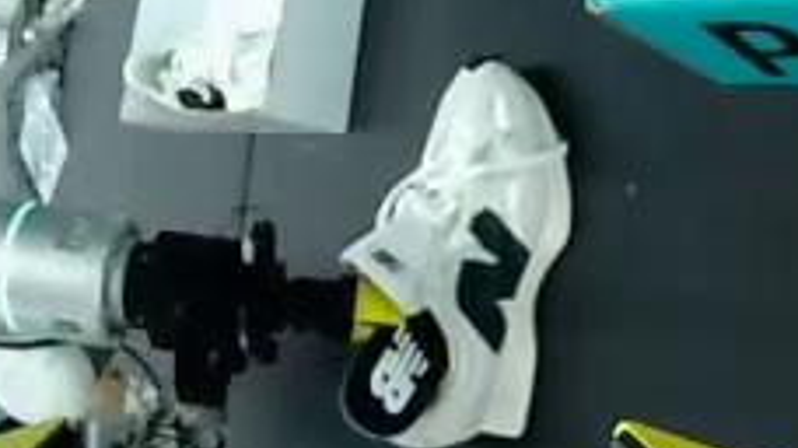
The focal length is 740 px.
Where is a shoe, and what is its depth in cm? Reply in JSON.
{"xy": [463, 243], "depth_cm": 50.1}
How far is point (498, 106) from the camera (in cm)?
52.1
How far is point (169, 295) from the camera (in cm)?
47.9
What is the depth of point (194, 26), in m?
1.004
